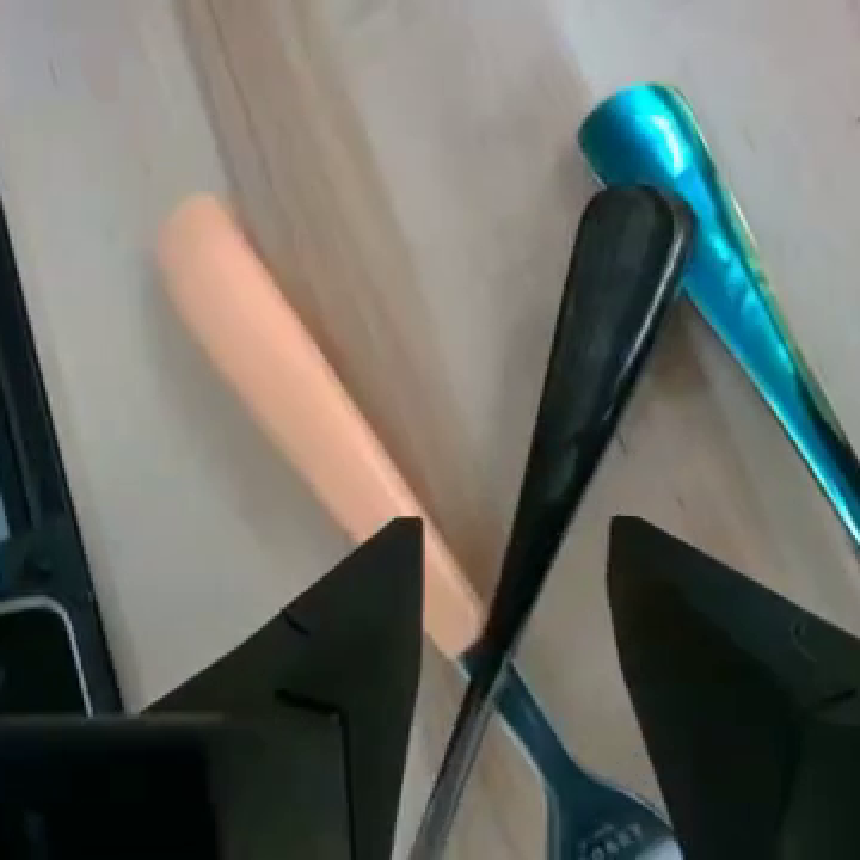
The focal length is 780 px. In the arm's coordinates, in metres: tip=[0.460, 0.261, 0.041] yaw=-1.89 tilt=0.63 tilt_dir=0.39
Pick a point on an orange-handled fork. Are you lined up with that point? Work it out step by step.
Orange-handled fork: at (273, 383)
Spot straight below the gripper: (564, 551)
Gap right in the image ≈ -0.060 m
Gap up in the image ≈ 0.031 m
Image right, in the arm's axes = (cos(yaw), sin(yaw)) = (cos(-1.89), sin(-1.89)) = (-0.314, -0.949)
Image up, in the arm's axes = (-sin(yaw), cos(yaw)) = (0.949, -0.314)
Move = gap right × image right + gap up × image up = -0.060 × (-0.314, -0.949) + 0.031 × (0.949, -0.314) = (0.048, 0.047) m
Target = tip + move = (0.460, 0.261) + (0.048, 0.047) = (0.508, 0.308) m
Distance to move = √(0.048² + 0.047²) = 0.067 m
Lined up (within 0.02 m)? 0.067 ≥ 0.02, so no
